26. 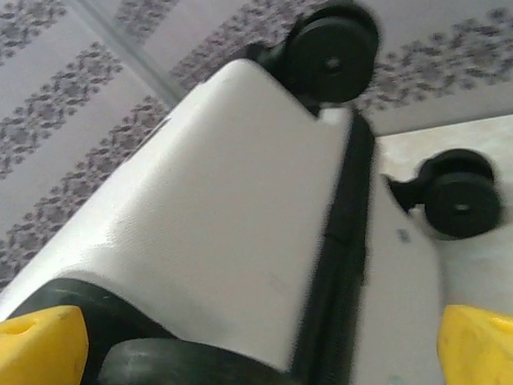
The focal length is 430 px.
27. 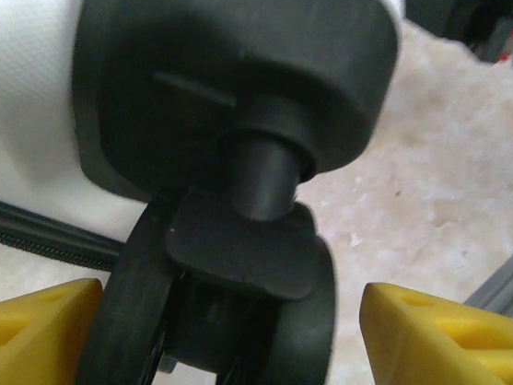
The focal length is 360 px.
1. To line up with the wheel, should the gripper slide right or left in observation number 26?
right
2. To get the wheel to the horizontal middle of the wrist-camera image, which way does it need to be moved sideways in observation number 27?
right
